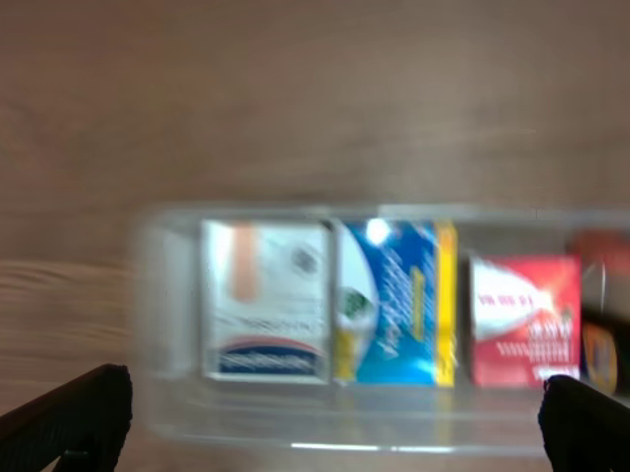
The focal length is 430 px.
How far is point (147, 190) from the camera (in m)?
0.329
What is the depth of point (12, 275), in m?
0.337
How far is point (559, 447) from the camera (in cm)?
8.9
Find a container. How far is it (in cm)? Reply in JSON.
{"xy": [463, 419], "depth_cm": 33.1}
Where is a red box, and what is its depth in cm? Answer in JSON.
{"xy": [525, 287], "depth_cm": 28.7}
